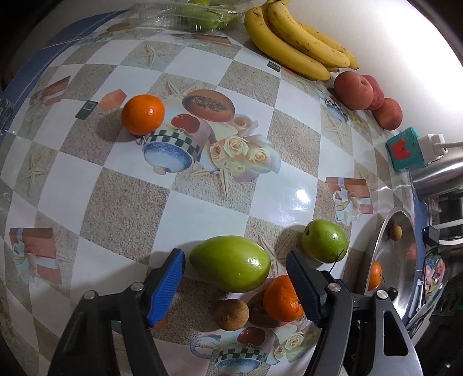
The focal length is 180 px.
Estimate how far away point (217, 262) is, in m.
0.099
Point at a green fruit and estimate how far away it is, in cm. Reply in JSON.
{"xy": [232, 263], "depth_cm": 9.9}
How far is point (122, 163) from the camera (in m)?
0.122
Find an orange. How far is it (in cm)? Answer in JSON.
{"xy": [142, 115], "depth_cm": 10.6}
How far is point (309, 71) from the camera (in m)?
0.191
